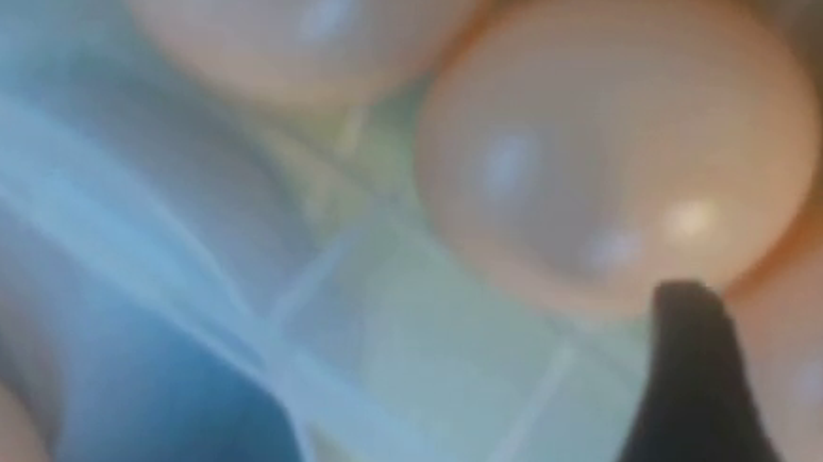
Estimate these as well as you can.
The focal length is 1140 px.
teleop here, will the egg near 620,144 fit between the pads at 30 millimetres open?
no
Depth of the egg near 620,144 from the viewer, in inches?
5.1 inches
